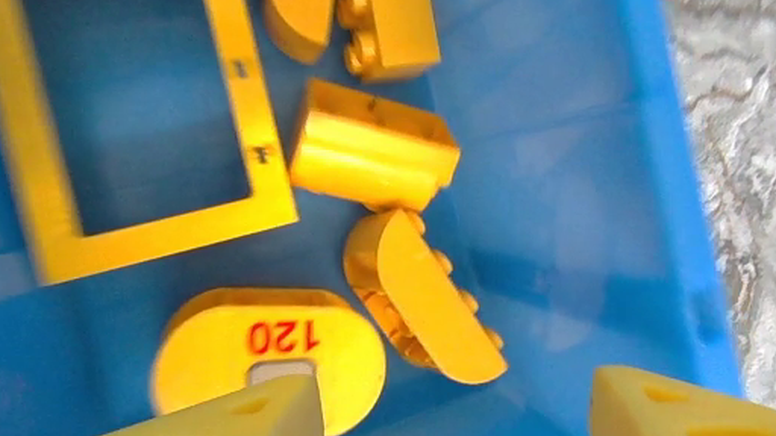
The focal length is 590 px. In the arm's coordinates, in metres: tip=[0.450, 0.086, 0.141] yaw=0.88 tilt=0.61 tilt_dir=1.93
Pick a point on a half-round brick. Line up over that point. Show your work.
Half-round brick: at (423, 305)
Where the gripper would land: (358, 318)
Error right in the image ≈ 0.021 m
Error up in the image ≈ 0.003 m
Image right, in the arm's axes = (cos(yaw), sin(yaw)) = (cos(0.88), sin(0.88)) = (0.637, 0.771)
Image up, in the arm's axes = (-sin(yaw), cos(yaw)) = (-0.771, 0.637)
Move = error right × image right + error up × image up = 0.021 × (0.637, 0.771) + 0.003 × (-0.771, 0.637) = (0.011, 0.018) m
Target = tip + move = (0.450, 0.086) + (0.011, 0.018) = (0.461, 0.104) m
Distance to move = √(0.011² + 0.018²) = 0.021 m
Lined up before moving (within 0.02 m)? 0.021 ≥ 0.02, so no
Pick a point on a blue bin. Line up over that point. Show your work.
Blue bin: at (643, 114)
Where the gripper would land: (358, 318)
Error right in the image ≈ 0.043 m
Error up in the image ≈ 0.048 m
Image right, in the arm's axes = (cos(yaw), sin(yaw)) = (cos(0.88), sin(0.88)) = (0.637, 0.771)
Image up, in the arm's axes = (-sin(yaw), cos(yaw)) = (-0.771, 0.637)
Move = error right × image right + error up × image up = 0.043 × (0.637, 0.771) + 0.048 × (-0.771, 0.637) = (-0.010, 0.064) m
Target = tip + move = (0.450, 0.086) + (-0.010, 0.064) = (0.440, 0.150) m
Distance to move = √((-0.010)² + 0.064²) = 0.065 m
Lined up before moving (within 0.02 m)? 0.065 ≥ 0.02, so no
